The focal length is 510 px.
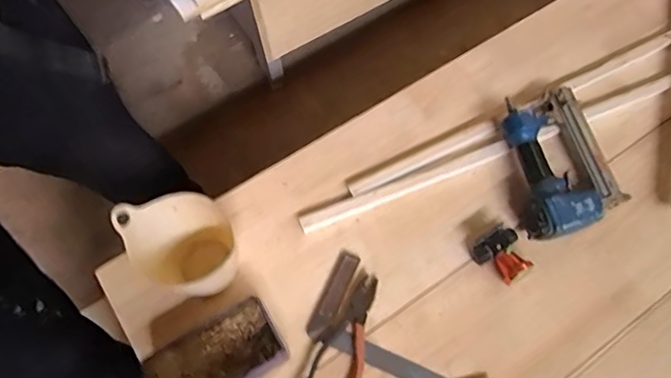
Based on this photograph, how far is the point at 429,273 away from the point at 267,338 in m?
0.254

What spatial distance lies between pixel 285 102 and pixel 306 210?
792mm

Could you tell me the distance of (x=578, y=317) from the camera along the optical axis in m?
0.722

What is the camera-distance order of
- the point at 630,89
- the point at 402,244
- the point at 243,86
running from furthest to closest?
1. the point at 243,86
2. the point at 630,89
3. the point at 402,244

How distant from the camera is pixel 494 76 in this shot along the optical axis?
898mm

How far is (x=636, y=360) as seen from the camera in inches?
27.09

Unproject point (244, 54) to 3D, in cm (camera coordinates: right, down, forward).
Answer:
(-26.9, -39.8, 153.3)

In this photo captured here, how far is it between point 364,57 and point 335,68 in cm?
9.4

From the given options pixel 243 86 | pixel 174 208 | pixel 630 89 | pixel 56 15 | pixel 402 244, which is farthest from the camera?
pixel 243 86

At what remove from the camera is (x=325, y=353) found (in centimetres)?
70.6

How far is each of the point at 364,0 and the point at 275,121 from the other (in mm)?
426

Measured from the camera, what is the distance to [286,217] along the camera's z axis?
2.587 feet

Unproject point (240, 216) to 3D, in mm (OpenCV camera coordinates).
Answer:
(-145, 43, 787)

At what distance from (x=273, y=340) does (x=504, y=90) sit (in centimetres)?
57.4

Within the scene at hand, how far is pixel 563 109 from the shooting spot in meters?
0.826

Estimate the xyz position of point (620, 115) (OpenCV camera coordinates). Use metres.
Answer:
(0.497, -0.129, 0.858)

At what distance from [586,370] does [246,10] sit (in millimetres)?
1190

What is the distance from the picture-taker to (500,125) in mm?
834

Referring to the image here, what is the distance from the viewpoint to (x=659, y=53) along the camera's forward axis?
0.921m

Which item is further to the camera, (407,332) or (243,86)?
(243,86)

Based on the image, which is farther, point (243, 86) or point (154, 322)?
point (243, 86)

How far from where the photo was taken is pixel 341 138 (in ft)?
2.718

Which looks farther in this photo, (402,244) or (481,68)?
(481,68)
